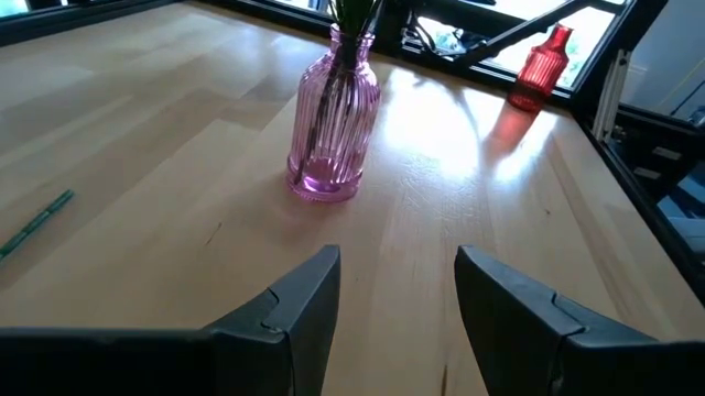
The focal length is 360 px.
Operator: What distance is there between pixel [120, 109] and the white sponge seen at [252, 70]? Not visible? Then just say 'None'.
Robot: None
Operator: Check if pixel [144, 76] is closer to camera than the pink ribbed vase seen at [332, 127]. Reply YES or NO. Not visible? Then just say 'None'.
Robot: NO
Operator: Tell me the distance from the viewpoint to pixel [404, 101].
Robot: Its depth is about 51.4 cm.
